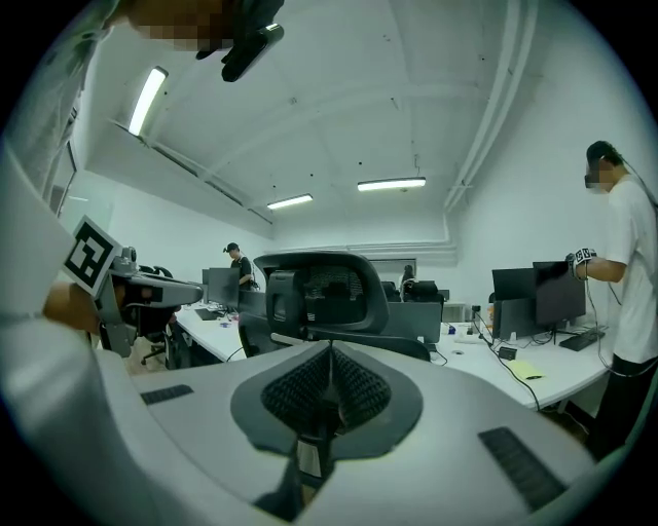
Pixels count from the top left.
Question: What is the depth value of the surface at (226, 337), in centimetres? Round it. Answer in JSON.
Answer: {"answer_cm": 77}

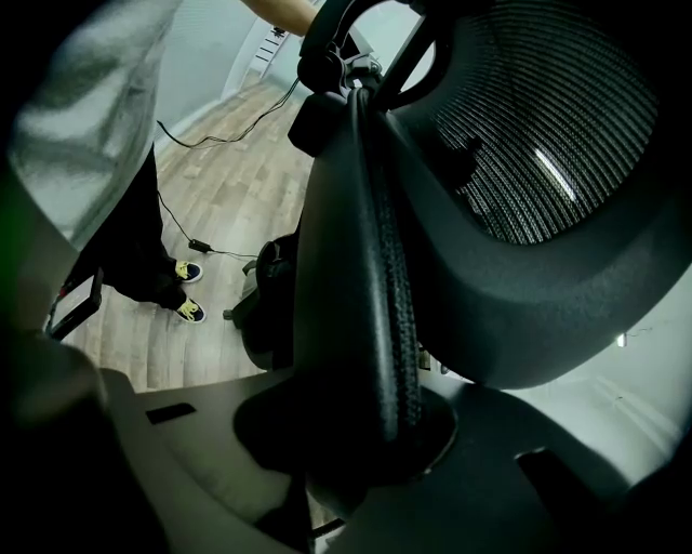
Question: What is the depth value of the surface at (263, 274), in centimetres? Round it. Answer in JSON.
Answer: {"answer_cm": 31}

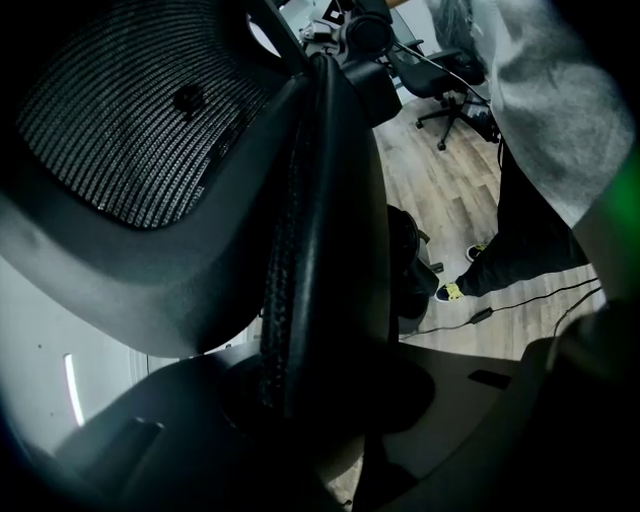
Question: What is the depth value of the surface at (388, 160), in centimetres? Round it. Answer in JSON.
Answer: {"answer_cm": 122}

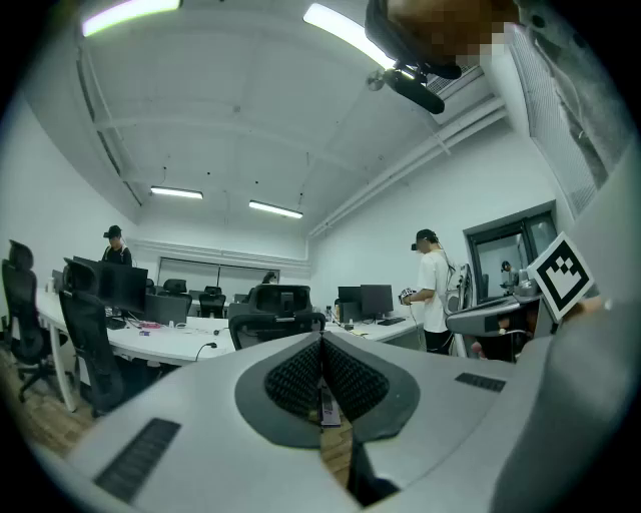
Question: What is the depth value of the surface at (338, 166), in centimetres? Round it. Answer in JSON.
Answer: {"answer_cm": 271}

